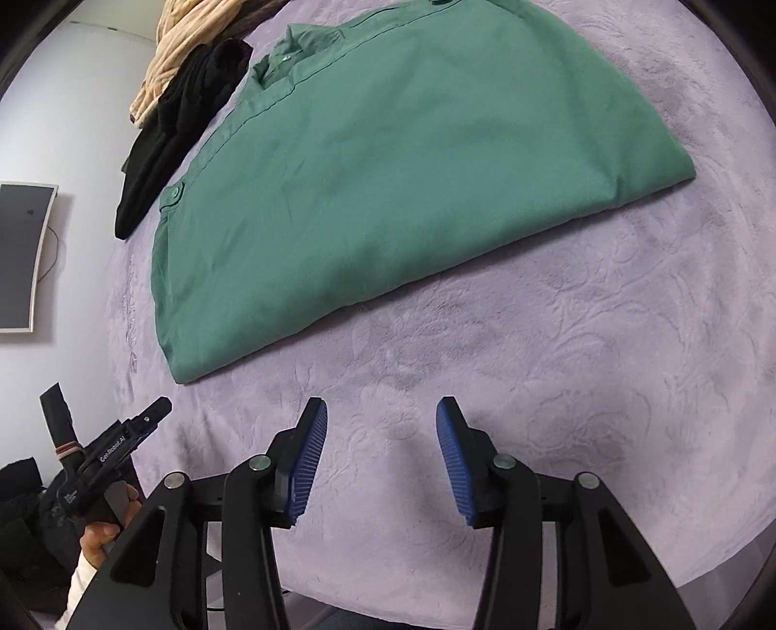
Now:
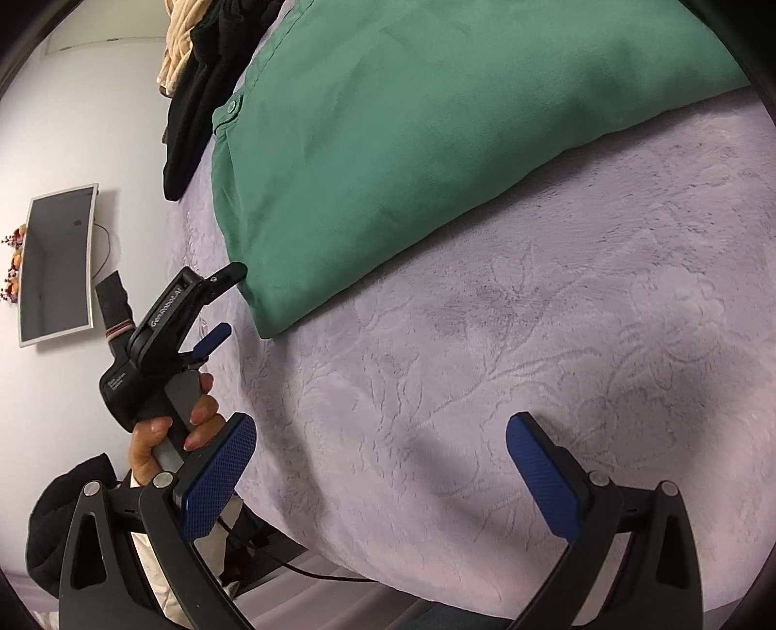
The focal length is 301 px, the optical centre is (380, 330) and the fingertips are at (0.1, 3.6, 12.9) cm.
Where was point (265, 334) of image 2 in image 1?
[179, 381]
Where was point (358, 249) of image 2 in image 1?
[241, 340]
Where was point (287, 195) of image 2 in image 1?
[199, 290]
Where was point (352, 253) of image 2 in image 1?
[238, 341]
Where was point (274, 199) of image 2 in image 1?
[191, 290]
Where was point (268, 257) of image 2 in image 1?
[183, 330]
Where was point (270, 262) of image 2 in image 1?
[185, 334]
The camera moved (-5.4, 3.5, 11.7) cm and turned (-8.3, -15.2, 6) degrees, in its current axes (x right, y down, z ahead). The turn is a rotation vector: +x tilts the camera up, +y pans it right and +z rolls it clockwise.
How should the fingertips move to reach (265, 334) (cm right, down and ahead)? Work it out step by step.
Same point in image 1: (179, 381)
Lens distortion: too large to triangulate
Estimated depth ≈ 25.1 cm
Right of the camera ≈ -10.2 cm
Down from the camera ≈ 0.4 cm
Offset = (right, down, depth) − fingertips = (-10.2, 0.4, 25.1) − (0.1, 3.6, 12.9) = (-10.3, -3.2, 12.2) cm
If I closed now, would that point be between the fingertips? no
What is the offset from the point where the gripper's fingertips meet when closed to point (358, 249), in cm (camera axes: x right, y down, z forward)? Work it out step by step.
Same point in image 1: (241, 340)
Lens distortion: too large to triangulate
Estimated depth ≈ 15.0 cm
Right of the camera = (x − centre x) × depth / focal length = (358 − 380) × 15.0 / 301 = -1.1 cm
Down from the camera = (y − centre y) × depth / focal length = (249 − 330) × 15.0 / 301 = -4.0 cm
Offset = (right, down, depth) − fingertips = (-1.1, -4.0, 15.0) − (0.1, 3.6, 12.9) = (-1.2, -7.6, 2.1) cm
If I closed now, would that point be between the fingertips? no
